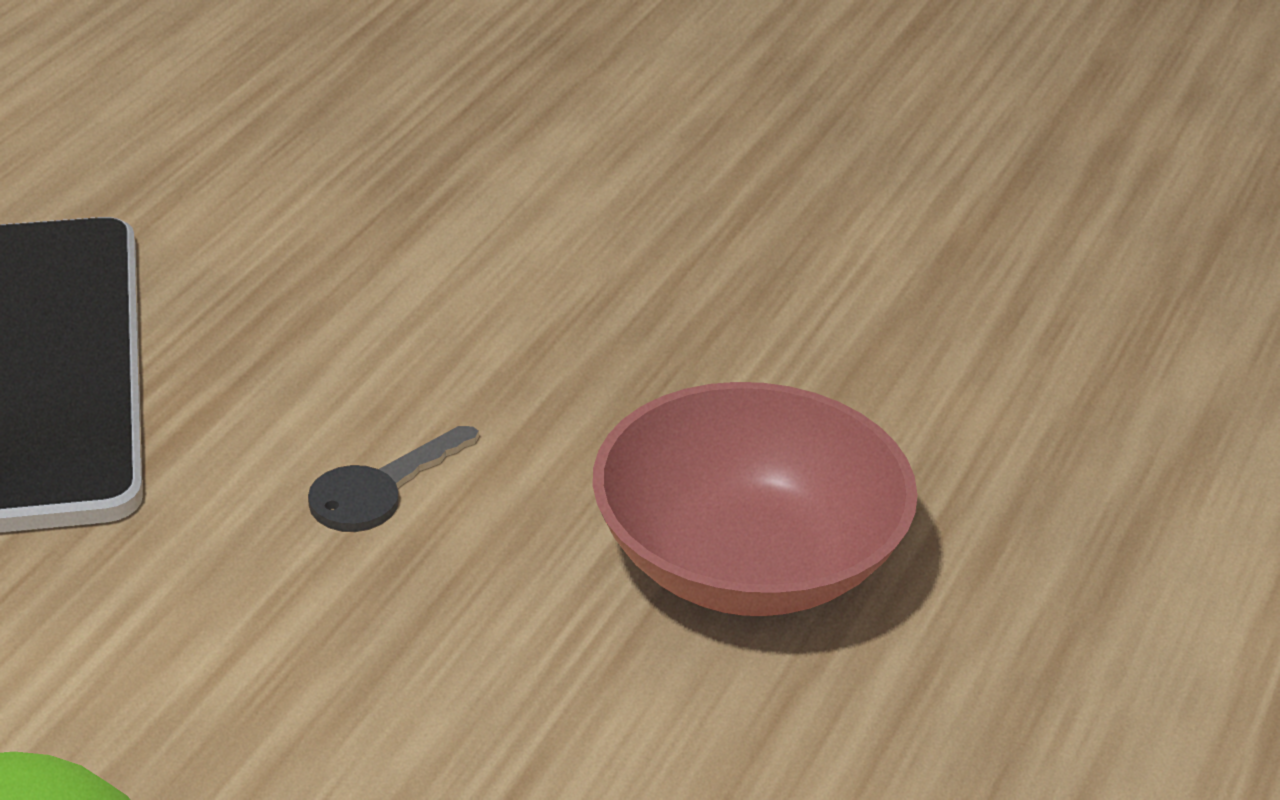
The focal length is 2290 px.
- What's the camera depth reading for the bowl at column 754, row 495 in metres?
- 0.648 m.
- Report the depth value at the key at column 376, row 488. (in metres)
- 0.646 m.
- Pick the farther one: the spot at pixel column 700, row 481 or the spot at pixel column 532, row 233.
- The spot at pixel column 532, row 233.
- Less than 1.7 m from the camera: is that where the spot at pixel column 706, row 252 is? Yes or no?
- Yes.
